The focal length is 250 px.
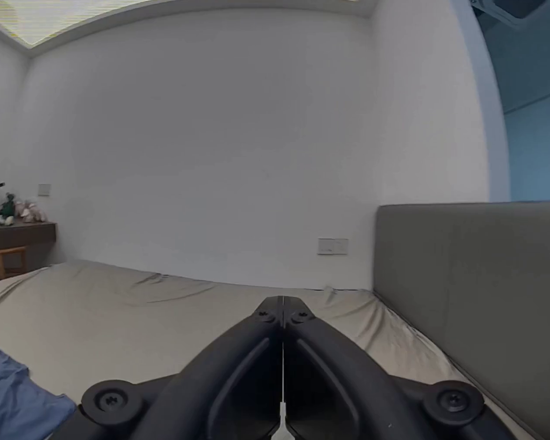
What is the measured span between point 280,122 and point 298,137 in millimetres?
122

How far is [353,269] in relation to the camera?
4.191ft

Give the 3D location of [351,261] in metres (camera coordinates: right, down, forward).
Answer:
(0.405, 0.225, 1.275)

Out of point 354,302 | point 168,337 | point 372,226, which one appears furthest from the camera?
point 372,226

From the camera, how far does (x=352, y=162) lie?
1.219 metres

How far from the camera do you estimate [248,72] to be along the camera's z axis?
3.979ft

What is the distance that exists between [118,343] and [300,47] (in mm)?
1624

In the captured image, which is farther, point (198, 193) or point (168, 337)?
point (198, 193)

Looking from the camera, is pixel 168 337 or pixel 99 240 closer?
pixel 168 337

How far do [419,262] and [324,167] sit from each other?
2.141 ft

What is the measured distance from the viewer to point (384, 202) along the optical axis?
126.4 centimetres

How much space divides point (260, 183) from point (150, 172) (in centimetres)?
65.9

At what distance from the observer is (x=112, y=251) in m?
1.386

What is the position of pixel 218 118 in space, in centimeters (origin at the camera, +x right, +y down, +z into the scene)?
(-31.3, -54.6, 124.9)

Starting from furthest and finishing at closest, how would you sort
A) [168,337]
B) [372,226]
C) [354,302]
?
[372,226] → [354,302] → [168,337]

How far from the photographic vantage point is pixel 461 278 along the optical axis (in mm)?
624

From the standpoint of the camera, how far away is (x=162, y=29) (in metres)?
1.219

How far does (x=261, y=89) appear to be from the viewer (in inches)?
47.91

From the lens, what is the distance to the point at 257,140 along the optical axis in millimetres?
1244

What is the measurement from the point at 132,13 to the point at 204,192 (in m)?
1.440

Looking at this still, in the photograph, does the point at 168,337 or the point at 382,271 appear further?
the point at 382,271

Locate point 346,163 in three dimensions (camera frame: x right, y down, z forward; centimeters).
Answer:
(36.8, -28.9, 122.1)

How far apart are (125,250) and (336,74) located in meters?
1.636
